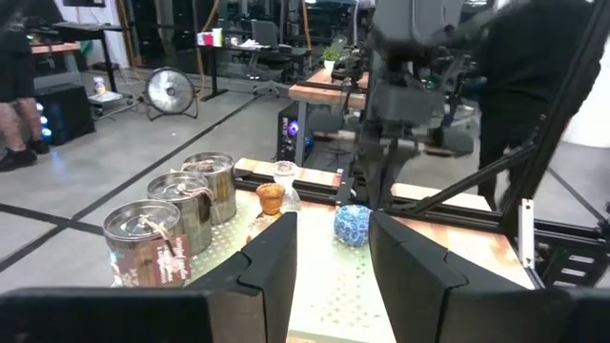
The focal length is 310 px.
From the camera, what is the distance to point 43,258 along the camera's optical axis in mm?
1711

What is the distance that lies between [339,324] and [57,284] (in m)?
1.845

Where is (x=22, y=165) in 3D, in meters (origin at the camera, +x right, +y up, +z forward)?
(-2.507, 0.088, 2.688)

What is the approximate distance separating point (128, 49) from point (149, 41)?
0.324 meters

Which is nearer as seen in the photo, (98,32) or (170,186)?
(170,186)

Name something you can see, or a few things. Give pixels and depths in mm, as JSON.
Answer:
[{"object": "blue holder", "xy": [352, 226], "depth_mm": 453}]

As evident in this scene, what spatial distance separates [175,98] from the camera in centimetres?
405.0

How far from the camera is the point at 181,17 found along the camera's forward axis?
15.505 ft

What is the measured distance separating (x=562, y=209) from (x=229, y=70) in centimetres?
472.0

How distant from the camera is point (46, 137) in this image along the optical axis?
10.231 feet

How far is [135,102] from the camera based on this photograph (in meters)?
4.384

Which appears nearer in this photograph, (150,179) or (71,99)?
(150,179)

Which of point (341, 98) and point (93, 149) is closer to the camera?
point (341, 98)

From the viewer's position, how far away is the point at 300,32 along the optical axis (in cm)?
470.3

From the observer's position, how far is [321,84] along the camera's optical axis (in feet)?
7.477

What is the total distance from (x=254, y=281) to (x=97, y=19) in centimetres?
553.7

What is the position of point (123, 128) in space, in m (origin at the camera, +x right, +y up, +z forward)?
(-2.186, 0.560, 3.646)

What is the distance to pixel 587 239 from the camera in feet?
2.509
